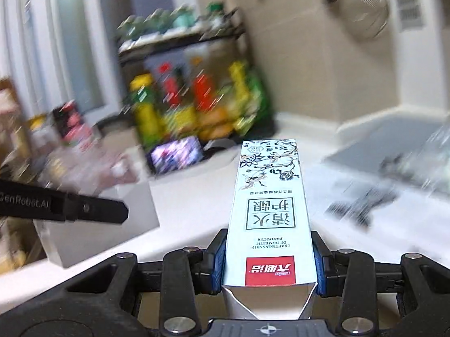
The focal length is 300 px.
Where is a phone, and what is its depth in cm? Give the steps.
Pixel: (172, 156)
Edges: (148, 163), (202, 148)
Size in the image = sqrt((202 - 148)^2 + (163 - 148)^2) = 56 px
Physical size: about 15.7 cm
Distance from the camera = focal length * physical size / size in the image = 300 * 15.7 / 56 = 84.1 cm
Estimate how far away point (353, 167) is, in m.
0.561
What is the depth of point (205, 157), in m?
0.846
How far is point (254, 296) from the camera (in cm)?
10.2
